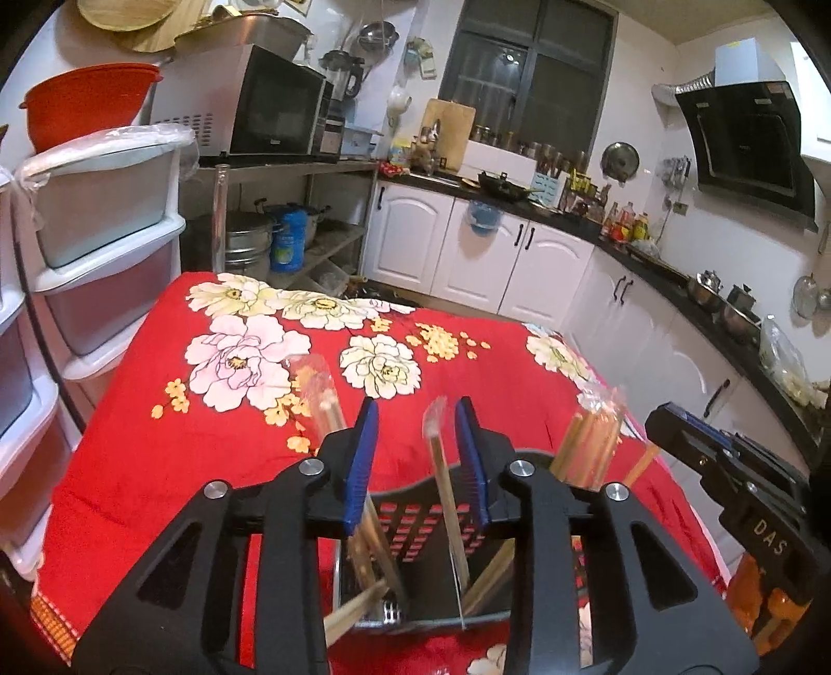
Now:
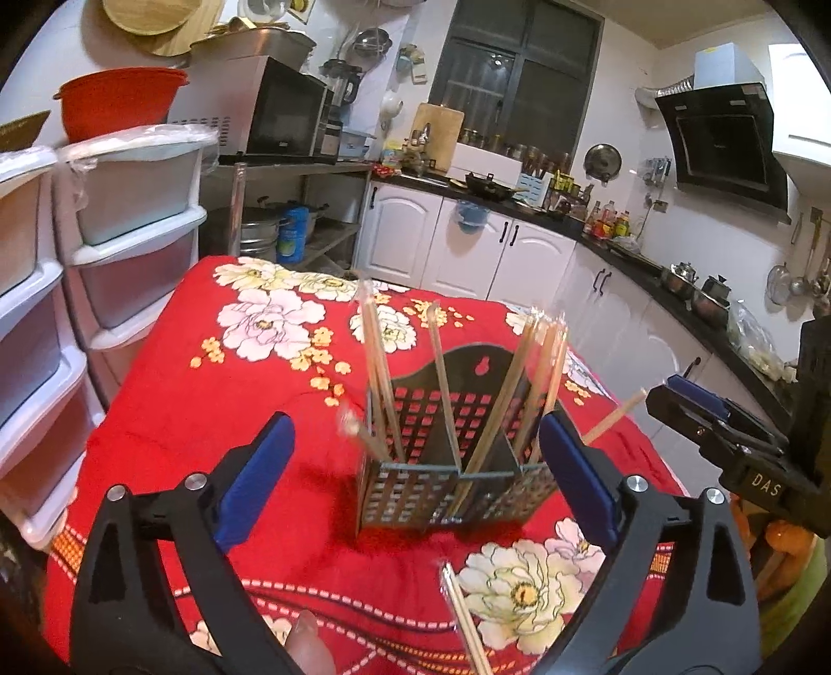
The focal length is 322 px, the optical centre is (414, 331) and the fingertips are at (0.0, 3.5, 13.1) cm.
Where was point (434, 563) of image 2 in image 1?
[431, 672]
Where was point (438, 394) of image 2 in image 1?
[439, 508]
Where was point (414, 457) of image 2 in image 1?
[407, 563]
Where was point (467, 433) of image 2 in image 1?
[473, 542]
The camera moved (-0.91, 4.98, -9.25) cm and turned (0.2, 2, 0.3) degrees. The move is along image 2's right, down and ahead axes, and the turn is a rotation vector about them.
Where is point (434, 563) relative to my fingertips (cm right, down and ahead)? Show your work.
Same point in image 1: (431, 672)
Lens distortion: too large to triangulate
Depth by eye ≈ 22.3 cm
Right of the camera ≈ 1.7 cm
Down from the camera ≈ 20.0 cm
From the fingertips = (right, down, depth) − fingertips = (1.7, 20.0, 22.3) − (0.0, 3.5, 13.1) = (1.7, 16.5, 9.2) cm
Between the fingers? no
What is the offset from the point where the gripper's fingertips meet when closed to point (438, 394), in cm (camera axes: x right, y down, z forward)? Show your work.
Same point in image 1: (439, 508)
Lens distortion: too large to triangulate
Depth by eye ≈ 25.7 cm
Right of the camera ≈ 1.9 cm
Down from the camera ≈ 5.2 cm
From the fingertips = (right, down, depth) − fingertips = (1.9, 5.2, 25.7) − (0.0, 3.5, 13.1) = (1.9, 1.7, 12.6) cm
Between the fingers? no
